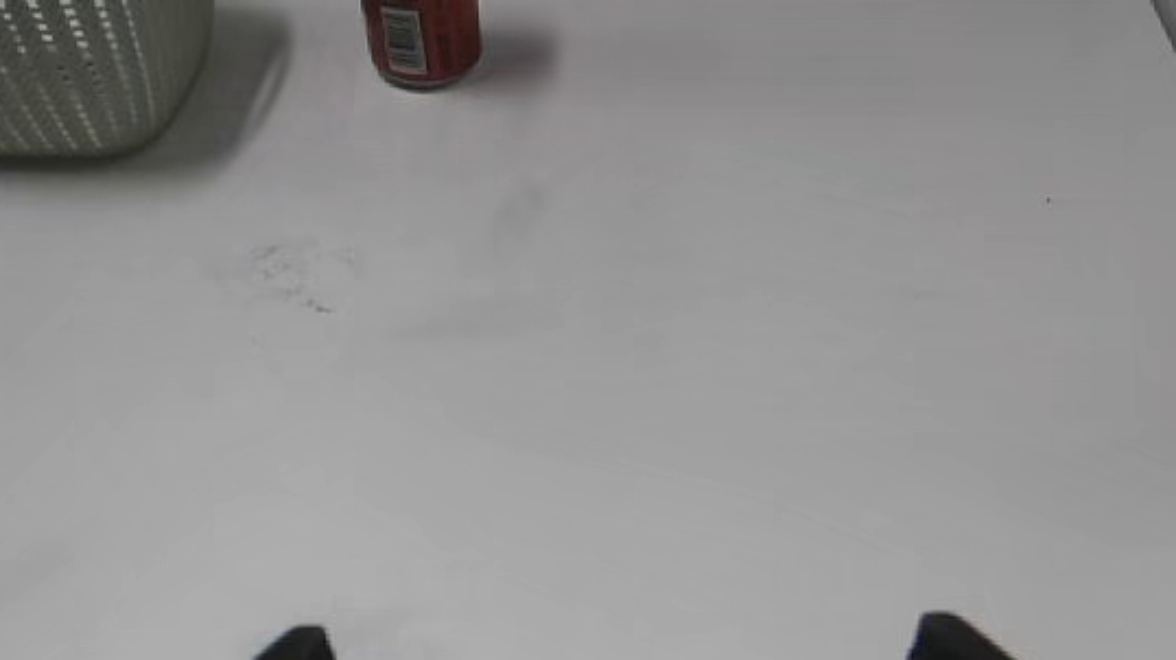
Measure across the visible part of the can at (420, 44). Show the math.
Physical size ≈ 5.1 cm
Edges: (370, 44), (479, 44)
Size in the image = 479 - 370 = 109 px
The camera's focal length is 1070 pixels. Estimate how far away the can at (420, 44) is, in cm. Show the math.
Depth = focal length * physical size / size in the image = 1070 * 5.1 / 109 = 50.1 cm
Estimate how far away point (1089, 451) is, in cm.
39.2
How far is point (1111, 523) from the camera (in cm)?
37.3
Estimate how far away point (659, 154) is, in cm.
49.4
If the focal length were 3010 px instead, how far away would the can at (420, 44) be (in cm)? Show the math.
Depth = focal length * physical size / size in the image = 3010 * 5.1 / 109 = 140.8 cm
